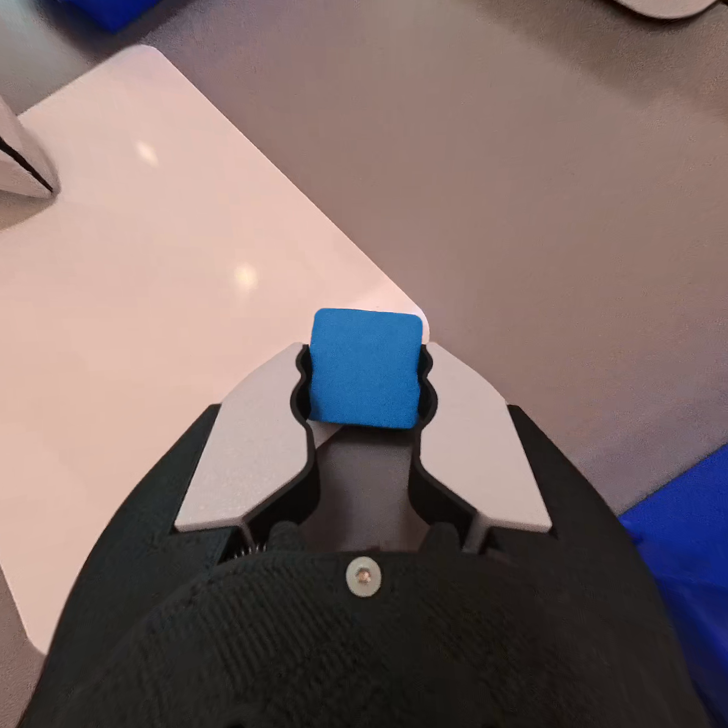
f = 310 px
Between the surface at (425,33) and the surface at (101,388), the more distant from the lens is the surface at (425,33).
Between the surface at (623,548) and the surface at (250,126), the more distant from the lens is the surface at (250,126).
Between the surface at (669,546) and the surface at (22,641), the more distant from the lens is the surface at (22,641).
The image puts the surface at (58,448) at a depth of 155 mm.
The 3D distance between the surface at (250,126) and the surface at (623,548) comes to 271 mm.
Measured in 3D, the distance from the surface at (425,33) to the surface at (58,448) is 342 mm.
